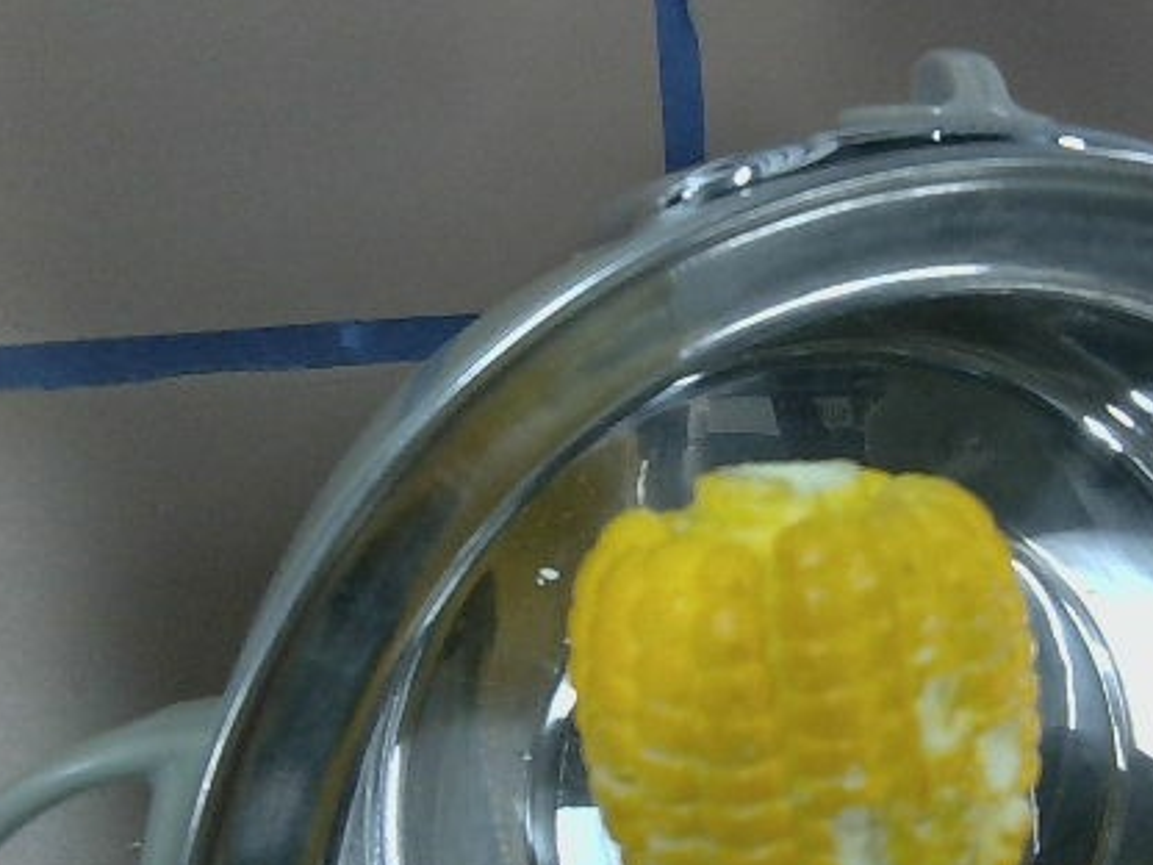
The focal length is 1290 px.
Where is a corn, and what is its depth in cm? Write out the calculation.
Pixel: (805, 658)
Edge pixels: (613, 832), (1028, 805)
Apparent size = sqrt((1028 - 613)^2 + (832 - 805)^2) = 416 px
True size ≈ 4.6 cm
Depth = focal length * true size / apparent size = 1290 * 4.6 / 416 = 14.3 cm
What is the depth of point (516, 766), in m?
0.238
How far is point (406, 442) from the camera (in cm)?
16.0
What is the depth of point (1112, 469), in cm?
25.4
